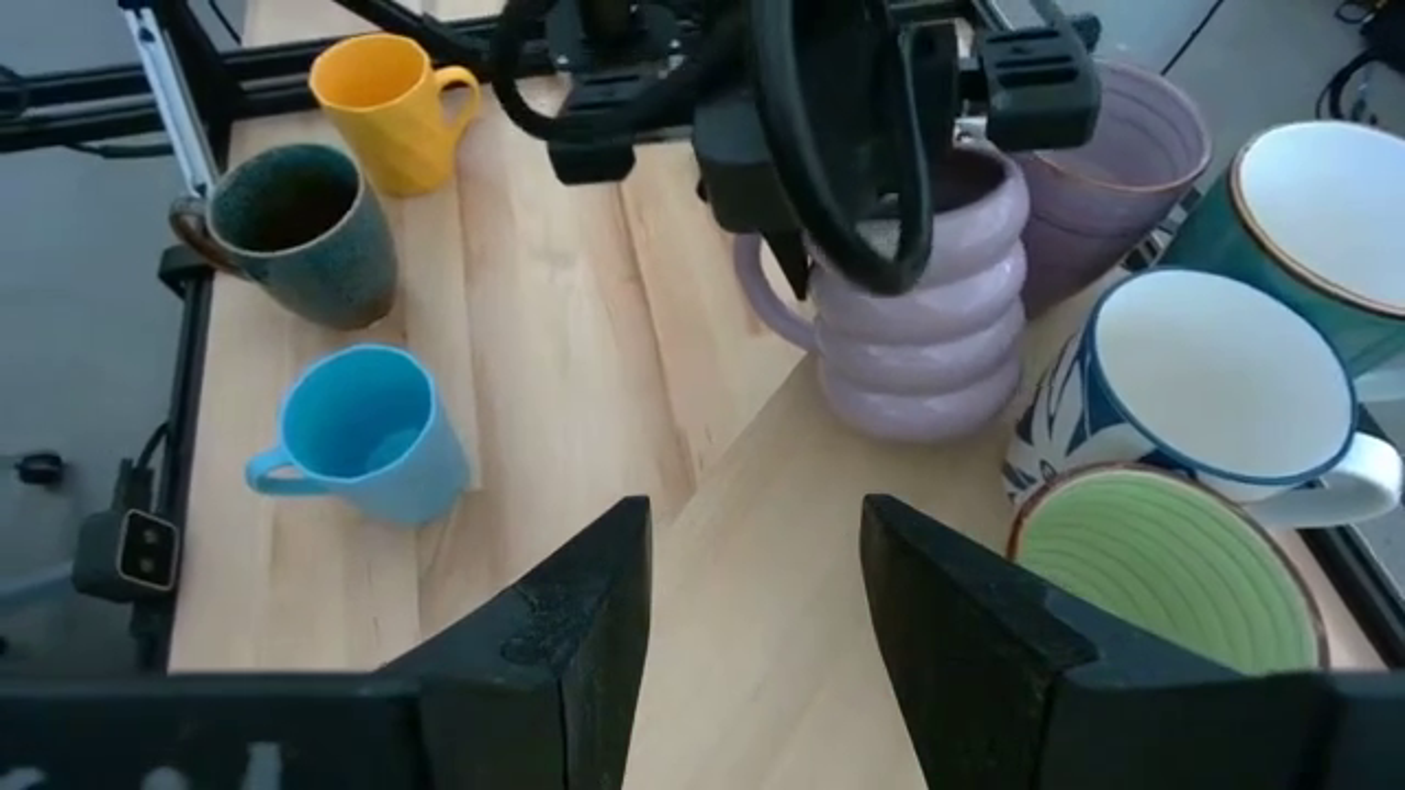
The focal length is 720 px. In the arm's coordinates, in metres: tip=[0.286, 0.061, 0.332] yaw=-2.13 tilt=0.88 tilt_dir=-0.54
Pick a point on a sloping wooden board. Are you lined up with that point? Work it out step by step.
Sloping wooden board: pixel (813, 593)
Going straight down, the gripper lands at: (728, 698)
Gap right in the image ≈ 0.038 m
Gap up in the image ≈ 0.044 m
Image right, in the arm's axes = (cos(yaw), sin(yaw)) = (cos(-2.13), sin(-2.13)) = (-0.531, -0.848)
Image up, in the arm's axes = (-sin(yaw), cos(yaw)) = (0.848, -0.531)
Move = gap right × image right + gap up × image up = 0.038 × (-0.531, -0.848) + 0.044 × (0.848, -0.531) = (0.017, -0.056) m
Goal = tip + move = (0.286, 0.061) + (0.017, -0.056) = (0.303, 0.005) m
Distance to move = √(0.017² + (-0.056)²) = 0.059 m
Lined up (within 0.02 m)? 0.059 ≥ 0.02, so no
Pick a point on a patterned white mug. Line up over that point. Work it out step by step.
Patterned white mug: pixel (1219, 376)
Going straight down, the gripper lands at: (728, 698)
Gap right in the image ≈ 0.172 m
Gap up in the image ≈ 0.093 m
Image right, in the arm's axes = (cos(yaw), sin(yaw)) = (cos(-2.13), sin(-2.13)) = (-0.531, -0.848)
Image up, in the arm's axes = (-sin(yaw), cos(yaw)) = (0.848, -0.531)
Move = gap right × image right + gap up × image up = 0.172 × (-0.531, -0.848) + 0.093 × (0.848, -0.531) = (-0.012, -0.195) m
Goal = tip + move = (0.286, 0.061) + (-0.012, -0.195) = (0.274, -0.134) m
Distance to move = √((-0.012)² + (-0.195)²) = 0.195 m
Lined up to begin with (within 0.02 m)? 0.195 ≥ 0.02, so no
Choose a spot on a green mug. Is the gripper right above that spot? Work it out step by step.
Green mug: pixel (1153, 576)
Going straight down, the gripper lands at: (728, 698)
Gap right in the image ≈ 0.147 m
Gap up in the image ≈ 0.032 m
Image right, in the arm's axes = (cos(yaw), sin(yaw)) = (cos(-2.13), sin(-2.13)) = (-0.531, -0.848)
Image up, in the arm's axes = (-sin(yaw), cos(yaw)) = (0.848, -0.531)
Move = gap right × image right + gap up × image up = 0.147 × (-0.531, -0.848) + 0.032 × (0.848, -0.531) = (-0.051, -0.142) m
Goal = tip + move = (0.286, 0.061) + (-0.051, -0.142) = (0.235, -0.081) m
Distance to move = √((-0.051)² + (-0.142)²) = 0.151 m
Lined up (within 0.02 m)? 0.151 ≥ 0.02, so no
